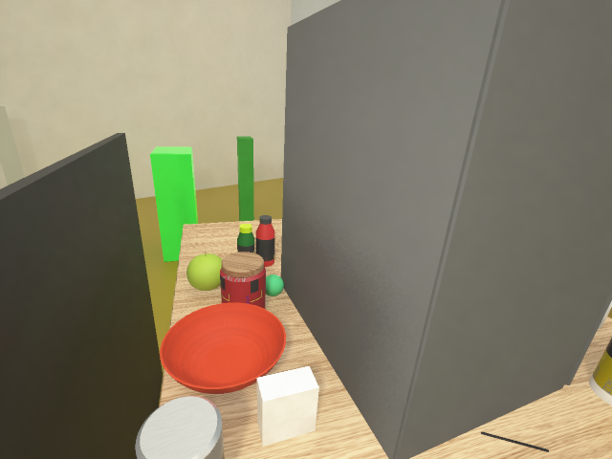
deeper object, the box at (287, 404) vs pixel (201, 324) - Pixel (201, 324)
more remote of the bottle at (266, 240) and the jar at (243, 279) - The bottle
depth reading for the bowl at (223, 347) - 53.2 centimetres
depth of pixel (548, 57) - 23.4 centimetres
